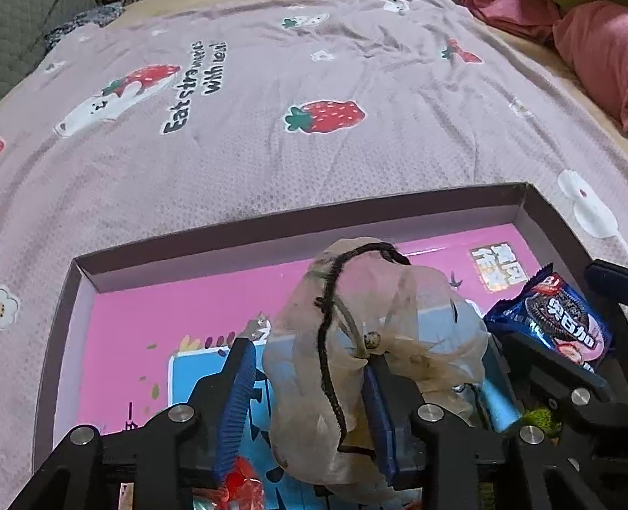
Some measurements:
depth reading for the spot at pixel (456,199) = 20cm
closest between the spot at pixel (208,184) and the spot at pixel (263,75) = The spot at pixel (208,184)
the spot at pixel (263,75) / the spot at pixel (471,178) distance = 26cm
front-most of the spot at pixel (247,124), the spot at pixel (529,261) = The spot at pixel (529,261)
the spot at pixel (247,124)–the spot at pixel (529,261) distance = 26cm
